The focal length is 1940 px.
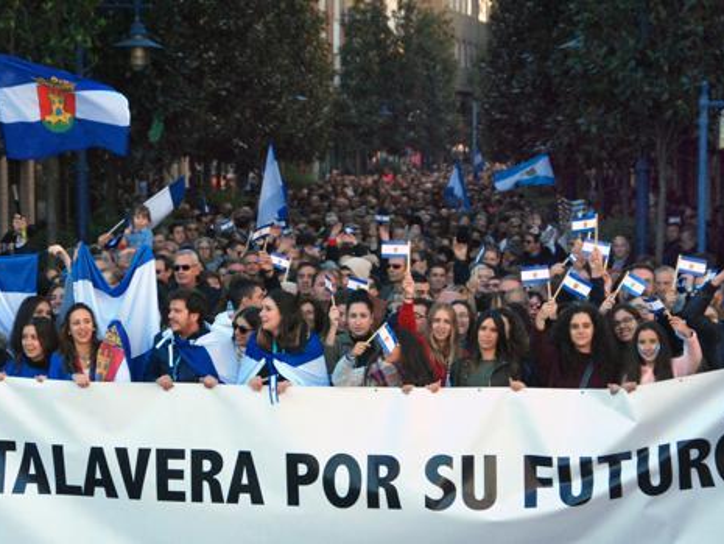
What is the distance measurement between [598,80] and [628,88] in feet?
2.77

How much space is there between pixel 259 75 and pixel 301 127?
11.7m

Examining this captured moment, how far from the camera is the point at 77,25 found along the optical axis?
72.4ft

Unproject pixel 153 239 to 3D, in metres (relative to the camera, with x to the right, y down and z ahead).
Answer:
(-2.04, -0.32, 18.92)

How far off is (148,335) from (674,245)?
37.3 ft

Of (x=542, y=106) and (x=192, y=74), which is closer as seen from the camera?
(x=192, y=74)

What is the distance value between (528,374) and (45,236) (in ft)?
57.3

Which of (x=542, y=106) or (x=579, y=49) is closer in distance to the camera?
(x=579, y=49)

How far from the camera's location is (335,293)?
14125 mm

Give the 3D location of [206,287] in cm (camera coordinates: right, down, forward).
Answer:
(-119, 12, 1479)

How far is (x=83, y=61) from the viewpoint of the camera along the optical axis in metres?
23.8

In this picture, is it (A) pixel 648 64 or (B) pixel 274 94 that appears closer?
(A) pixel 648 64

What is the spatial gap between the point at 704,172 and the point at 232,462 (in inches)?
425

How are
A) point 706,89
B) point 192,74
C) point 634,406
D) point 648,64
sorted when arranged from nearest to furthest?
point 634,406 → point 706,89 → point 648,64 → point 192,74

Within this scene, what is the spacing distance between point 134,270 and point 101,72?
1886 cm

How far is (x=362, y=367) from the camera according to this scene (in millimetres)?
10516

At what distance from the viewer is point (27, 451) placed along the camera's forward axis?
32.5ft

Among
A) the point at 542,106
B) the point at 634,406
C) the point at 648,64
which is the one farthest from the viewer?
the point at 542,106

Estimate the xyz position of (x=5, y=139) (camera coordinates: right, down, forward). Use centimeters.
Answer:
(-310, -115, 1688)

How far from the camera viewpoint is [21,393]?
9.92 m

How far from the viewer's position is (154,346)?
10.9 meters

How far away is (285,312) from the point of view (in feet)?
34.1

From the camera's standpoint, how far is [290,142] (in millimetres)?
55753
